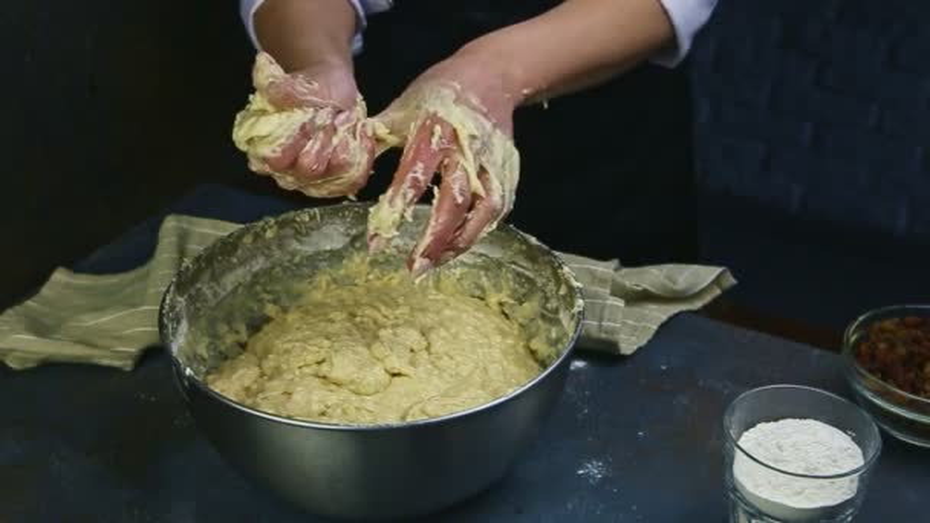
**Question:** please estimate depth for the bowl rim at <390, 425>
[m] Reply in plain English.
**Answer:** 0.970 m.

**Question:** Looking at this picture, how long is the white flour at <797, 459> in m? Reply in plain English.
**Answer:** Estimated 0.080 m.

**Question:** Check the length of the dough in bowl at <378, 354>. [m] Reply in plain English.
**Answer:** I'd put the dough in bowl at <378, 354> at 0.224 m.

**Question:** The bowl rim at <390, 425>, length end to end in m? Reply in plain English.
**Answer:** 0.254 m or so.

